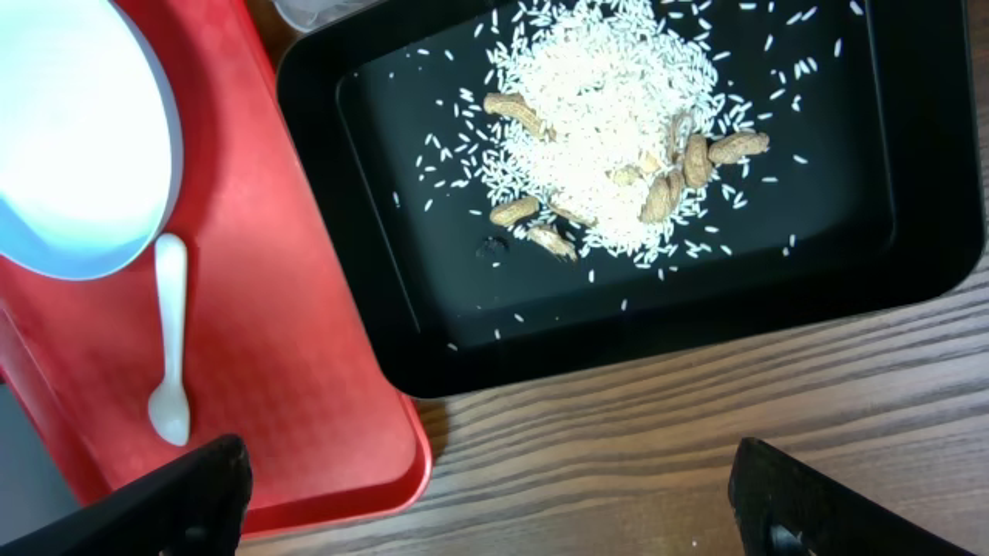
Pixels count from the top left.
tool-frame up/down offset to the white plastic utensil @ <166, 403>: down: 6 inches
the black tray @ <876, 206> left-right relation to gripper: right
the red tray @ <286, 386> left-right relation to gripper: left
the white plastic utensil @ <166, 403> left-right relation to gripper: left
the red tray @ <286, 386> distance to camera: 13 inches
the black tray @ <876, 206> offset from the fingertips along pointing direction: 6 inches
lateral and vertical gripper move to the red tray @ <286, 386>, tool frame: left: 5 inches / down: 5 inches
